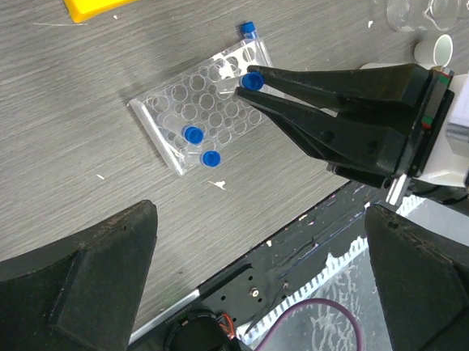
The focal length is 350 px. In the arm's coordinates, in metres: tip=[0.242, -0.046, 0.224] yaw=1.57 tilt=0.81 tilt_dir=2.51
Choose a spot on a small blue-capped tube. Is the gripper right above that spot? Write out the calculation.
Small blue-capped tube: pixel (206, 158)
Going straight down, the gripper lands at: (141, 136)
Error right in the image ≈ 0.031 m
Error up in the image ≈ -0.009 m
Image right, in the arm's axes = (cos(yaw), sin(yaw)) = (cos(1.57), sin(1.57)) = (0.001, 1.000)
Image up, in the arm's axes = (-sin(yaw), cos(yaw)) = (-1.000, 0.001)
Move = error right × image right + error up × image up = 0.031 × (0.001, 1.000) + (-0.009) × (-1.000, 0.001) = (0.009, 0.031) m
Target = tip + move = (0.242, -0.046) + (0.009, 0.031) = (0.251, -0.015) m
Distance to move = √(0.009² + 0.031²) = 0.032 m
Lined up (within 0.02 m)? 0.032 ≥ 0.02, so no
